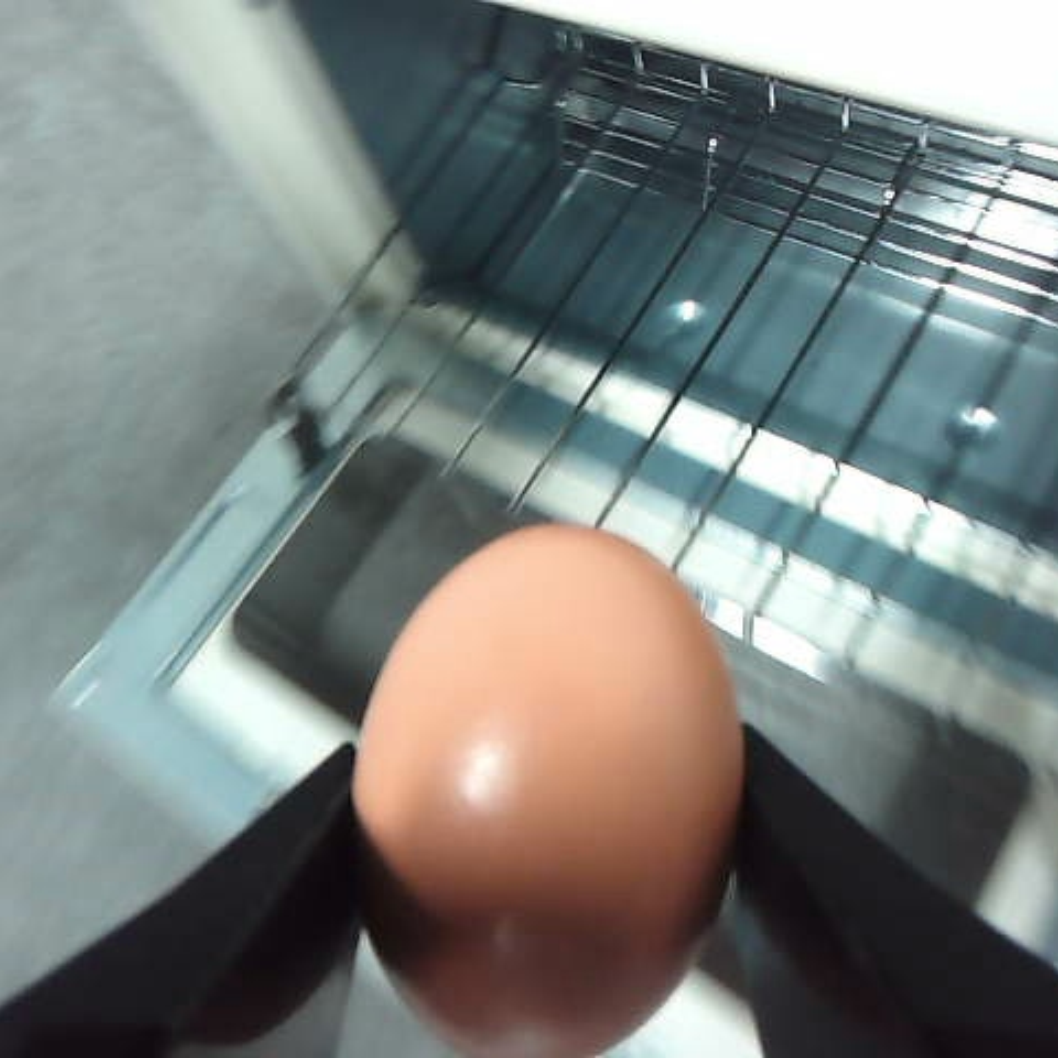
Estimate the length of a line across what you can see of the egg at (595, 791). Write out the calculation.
Physical size: about 3.9 cm
Endpoints: (353, 791), (741, 791)
Apparent size = 741 - 353 = 388 px
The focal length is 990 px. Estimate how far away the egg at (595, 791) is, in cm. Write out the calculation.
Distance from the camera = focal length * physical size / apparent size = 990 * 3.9 / 388 = 10.0 cm
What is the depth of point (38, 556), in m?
0.394
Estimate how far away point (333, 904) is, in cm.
9.9
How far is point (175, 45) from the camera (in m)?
0.259
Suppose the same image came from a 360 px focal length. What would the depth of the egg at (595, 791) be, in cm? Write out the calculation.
Distance from the camera = focal length * physical size / apparent size = 360 * 3.9 / 388 = 3.6 cm
